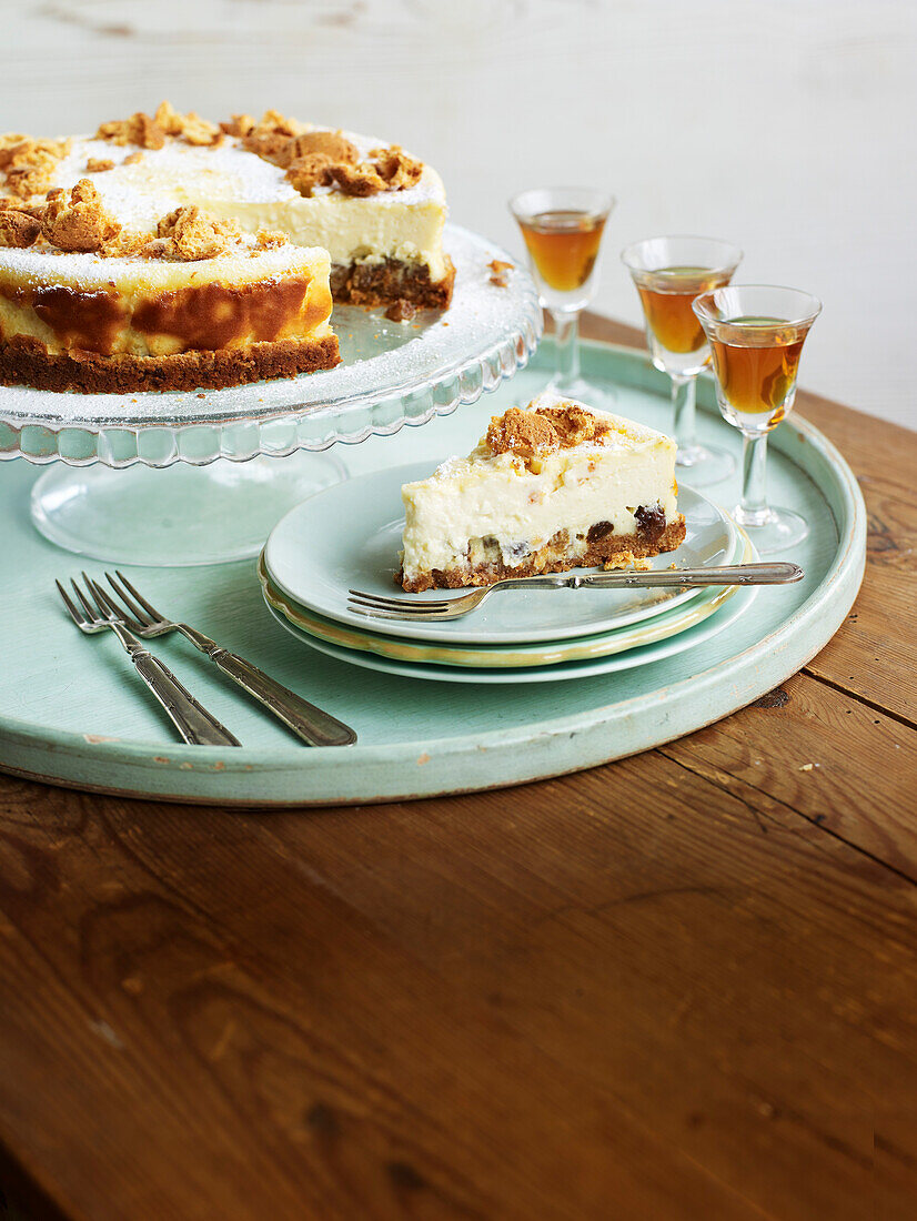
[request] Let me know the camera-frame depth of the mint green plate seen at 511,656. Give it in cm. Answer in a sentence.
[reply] The distance between the lens and the mint green plate seen at 511,656 is 68.7 centimetres.
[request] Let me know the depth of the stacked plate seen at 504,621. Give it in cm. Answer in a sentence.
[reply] The distance between the lens and the stacked plate seen at 504,621 is 71.0 centimetres.
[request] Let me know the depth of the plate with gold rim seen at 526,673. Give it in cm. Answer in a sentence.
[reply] The distance between the lens and the plate with gold rim seen at 526,673 is 69.9 centimetres.
